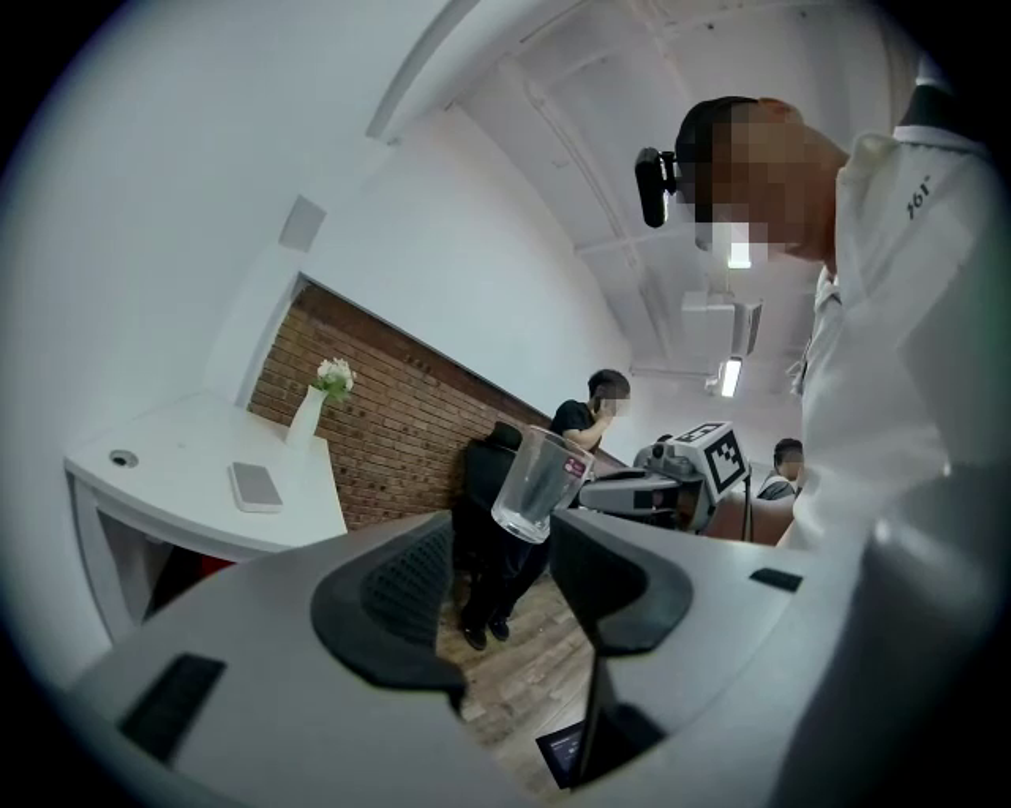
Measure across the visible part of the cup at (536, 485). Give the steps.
Real size: about 6.3 cm
Endpoints: (508, 475), (572, 499)
Size in pixels = sqrt((572 - 508)^2 + (499 - 475)^2) = 68 px
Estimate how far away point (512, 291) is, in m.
1.75
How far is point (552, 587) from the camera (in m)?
1.73
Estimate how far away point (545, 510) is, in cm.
20.0
